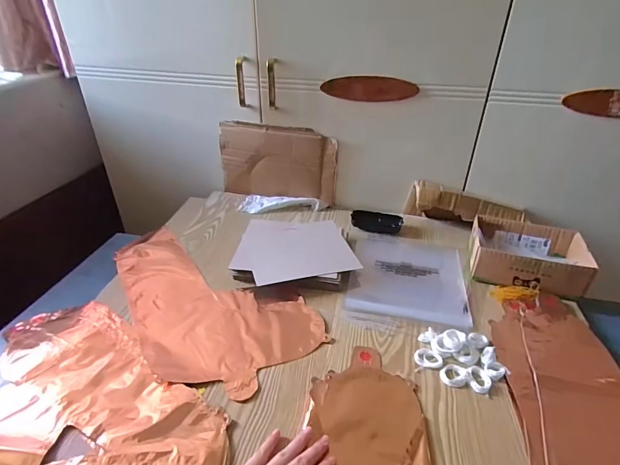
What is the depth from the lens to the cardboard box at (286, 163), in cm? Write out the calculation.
Edge pixels: (221, 156), (337, 168)
True size across the view ~ 26.9 cm
Size in pixels = sqrt((337 - 221)**2 + (168 - 156)**2) = 117 px
Focal length ~ 370 px
Depth = focal length * true size / size in pixels = 370 * 26.9 / 117 = 85.1 cm
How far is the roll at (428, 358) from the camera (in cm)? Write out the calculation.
Edge pixels: (413, 356), (443, 361)
True size across the view ~ 4.2 cm
Size in pixels = sqrt((443 - 413)**2 + (361 - 356)**2) = 30 px
Depth = focal length * true size / size in pixels = 370 * 4.2 / 30 = 51.8 cm
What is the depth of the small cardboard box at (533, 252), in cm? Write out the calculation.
Edge pixels: (470, 246), (598, 269)
True size across the view ~ 23.6 cm
Size in pixels = sqrt((598 - 470)**2 + (269 - 246)**2) = 130 px
Depth = focal length * true size / size in pixels = 370 * 23.6 / 130 = 67.2 cm
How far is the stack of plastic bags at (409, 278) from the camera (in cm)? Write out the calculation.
Edge pixels: (345, 295), (472, 319)
True size across the view ~ 24.0 cm
Size in pixels = sqrt((472 - 345)**2 + (319 - 295)**2) = 129 px
Depth = focal length * true size / size in pixels = 370 * 24.0 / 129 = 68.8 cm
